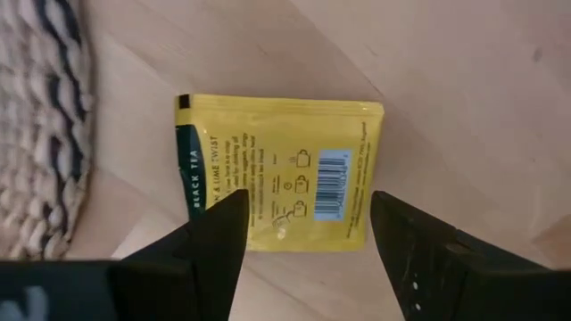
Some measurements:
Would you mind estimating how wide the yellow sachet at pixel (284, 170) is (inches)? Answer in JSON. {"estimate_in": 3.0}
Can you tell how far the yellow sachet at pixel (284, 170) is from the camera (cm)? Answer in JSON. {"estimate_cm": 11.3}
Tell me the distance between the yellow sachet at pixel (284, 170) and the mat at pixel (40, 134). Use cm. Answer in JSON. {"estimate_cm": 9.2}
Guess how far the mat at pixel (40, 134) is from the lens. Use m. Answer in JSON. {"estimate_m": 0.108}
